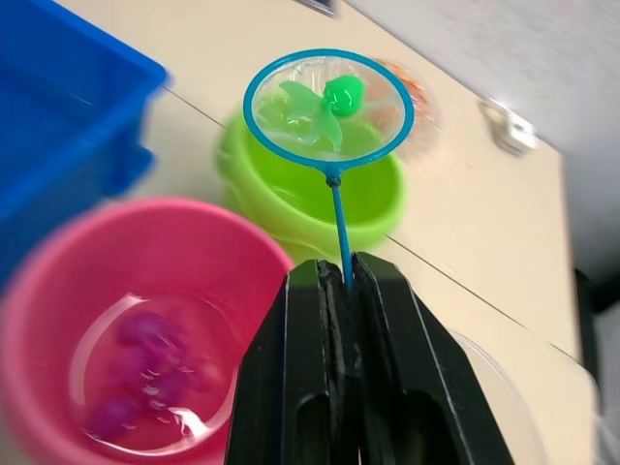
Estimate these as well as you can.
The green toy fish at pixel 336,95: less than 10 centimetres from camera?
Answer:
No
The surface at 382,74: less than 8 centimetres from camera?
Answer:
No
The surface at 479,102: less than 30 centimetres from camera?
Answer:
No
